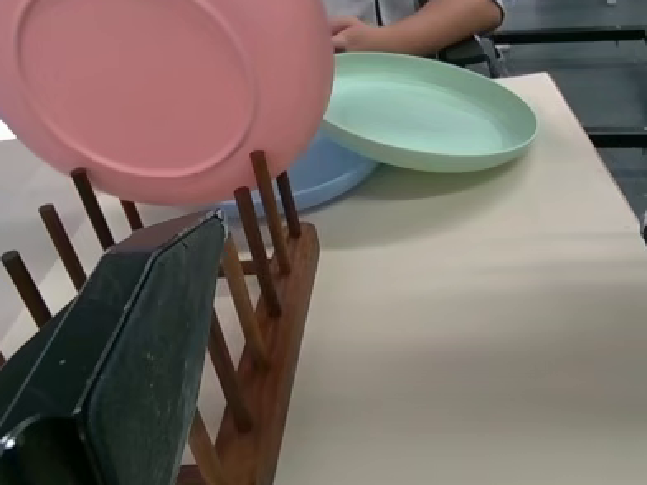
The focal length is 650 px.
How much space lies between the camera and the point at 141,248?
8.5 cm

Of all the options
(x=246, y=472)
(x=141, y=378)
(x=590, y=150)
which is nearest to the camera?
(x=141, y=378)

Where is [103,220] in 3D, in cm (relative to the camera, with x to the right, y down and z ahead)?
(-12.6, -1.3, 38.6)

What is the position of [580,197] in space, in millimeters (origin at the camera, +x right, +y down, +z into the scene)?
(171, -30, 421)

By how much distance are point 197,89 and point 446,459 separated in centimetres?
21.2

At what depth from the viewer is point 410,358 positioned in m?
0.333

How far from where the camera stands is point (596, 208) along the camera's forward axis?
405mm

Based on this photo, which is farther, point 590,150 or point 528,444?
point 590,150

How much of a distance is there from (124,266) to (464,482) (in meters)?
0.228

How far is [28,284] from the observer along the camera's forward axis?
324 mm

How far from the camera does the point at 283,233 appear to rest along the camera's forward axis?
373 mm

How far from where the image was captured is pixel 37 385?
0.214ft

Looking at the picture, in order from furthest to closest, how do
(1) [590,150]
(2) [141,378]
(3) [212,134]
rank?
(1) [590,150] → (3) [212,134] → (2) [141,378]

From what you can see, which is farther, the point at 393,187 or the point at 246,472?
the point at 393,187

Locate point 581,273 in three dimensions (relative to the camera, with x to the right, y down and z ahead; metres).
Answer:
(0.146, 0.018, 0.359)

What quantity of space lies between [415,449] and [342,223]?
193 millimetres

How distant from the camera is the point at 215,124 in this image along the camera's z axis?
34.4 cm

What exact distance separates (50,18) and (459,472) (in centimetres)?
28.1

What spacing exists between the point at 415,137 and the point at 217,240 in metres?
0.445

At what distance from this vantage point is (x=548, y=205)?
41.9 centimetres

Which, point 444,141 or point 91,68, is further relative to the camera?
point 444,141

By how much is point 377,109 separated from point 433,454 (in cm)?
36.0

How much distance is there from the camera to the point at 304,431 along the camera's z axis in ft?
1.010
